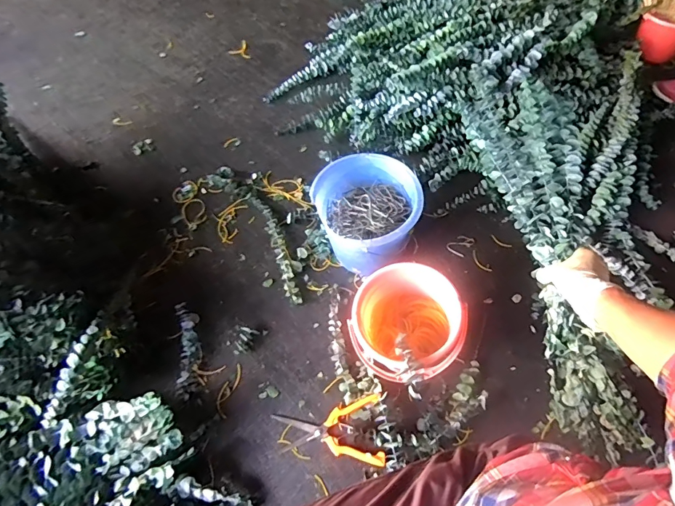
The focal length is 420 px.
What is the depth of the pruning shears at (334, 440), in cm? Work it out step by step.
Edges: (282, 451), (384, 452)
Real span across the line of sight ≈ 19.5 cm
Span in pixels = √((384 - 282)² + (452 - 451)²) = 102 px
Distance = focal length × real span / span in pixels = 420 × 19.5 / 102 = 80.3 cm
